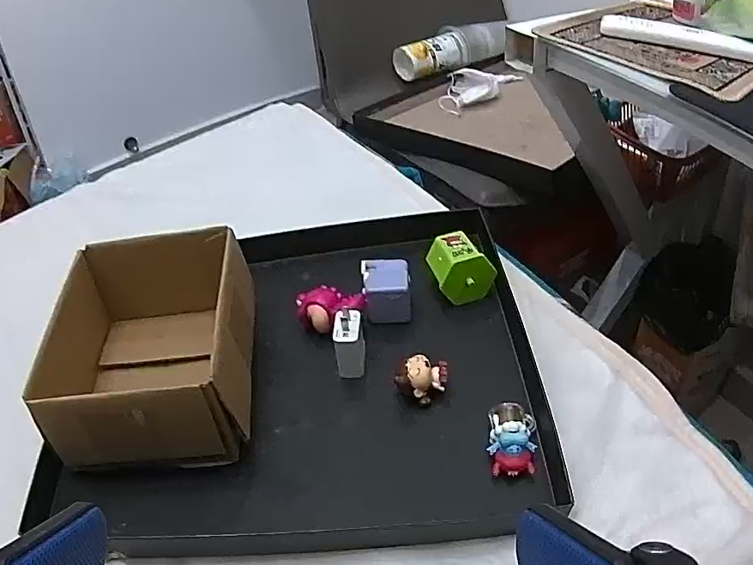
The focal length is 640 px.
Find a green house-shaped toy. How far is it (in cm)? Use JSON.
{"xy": [459, 268], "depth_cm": 57.5}
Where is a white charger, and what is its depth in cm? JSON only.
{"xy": [349, 345], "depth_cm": 53.7}
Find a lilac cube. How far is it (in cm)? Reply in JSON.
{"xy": [386, 290], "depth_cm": 57.3}
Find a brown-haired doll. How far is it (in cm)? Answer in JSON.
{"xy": [420, 379], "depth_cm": 51.8}
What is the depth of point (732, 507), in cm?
39.9
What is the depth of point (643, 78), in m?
0.430
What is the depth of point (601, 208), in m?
0.953
